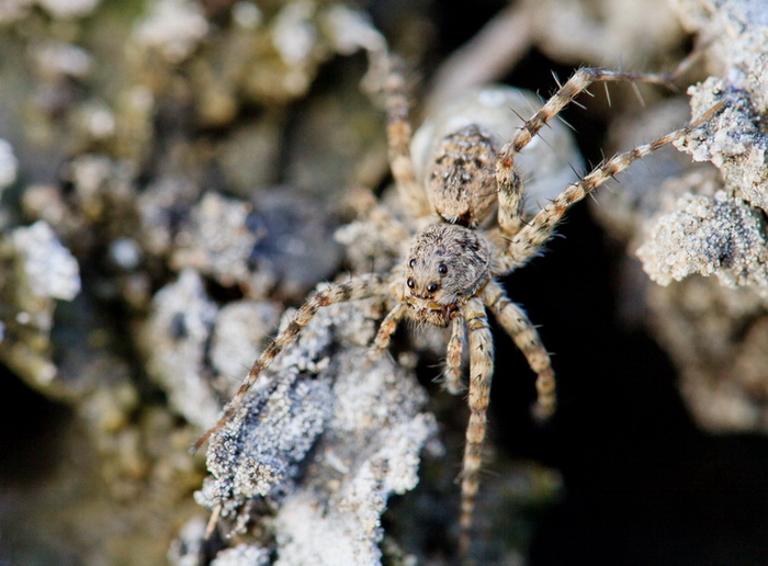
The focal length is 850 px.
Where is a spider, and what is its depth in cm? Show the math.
Pixel: (464, 255)
Edge pixels: (196, 448), (578, 70)
Size in the image = sqrt((578 - 196)**2 + (448 - 70)**2) = 537 px
True size ~ 2.2 cm
Distance from the camera = focal length * true size / size in the image = 850 * 2.2 / 537 = 3.5 cm
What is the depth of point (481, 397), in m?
0.032
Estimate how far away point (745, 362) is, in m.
0.036
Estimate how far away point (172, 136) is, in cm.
3.8
